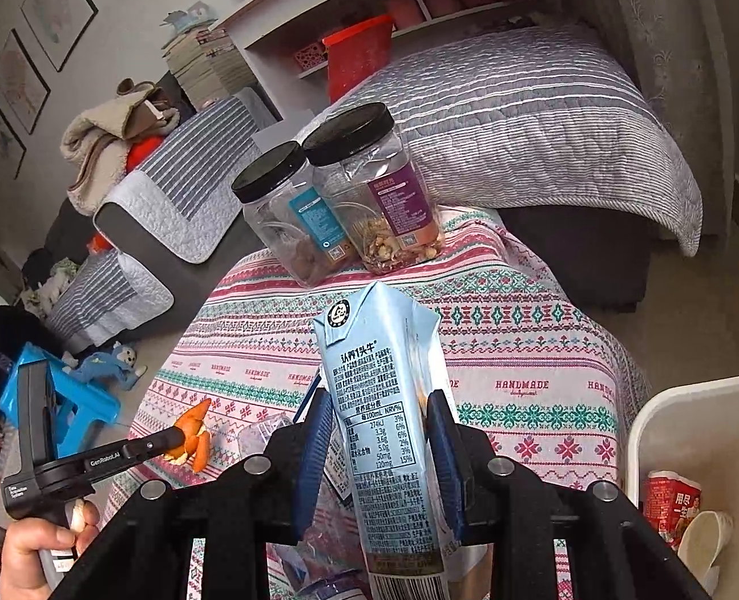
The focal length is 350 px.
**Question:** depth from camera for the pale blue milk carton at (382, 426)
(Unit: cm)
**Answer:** About 11.3 cm from the camera.

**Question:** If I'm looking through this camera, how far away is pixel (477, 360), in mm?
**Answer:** That's 271 mm.

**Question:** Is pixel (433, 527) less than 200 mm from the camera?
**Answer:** yes

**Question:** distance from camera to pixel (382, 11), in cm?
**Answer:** Somewhere near 86.2 cm.

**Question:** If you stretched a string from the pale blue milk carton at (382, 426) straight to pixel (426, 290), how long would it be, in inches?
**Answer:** approx 9.4 in

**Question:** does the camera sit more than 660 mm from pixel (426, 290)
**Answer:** no

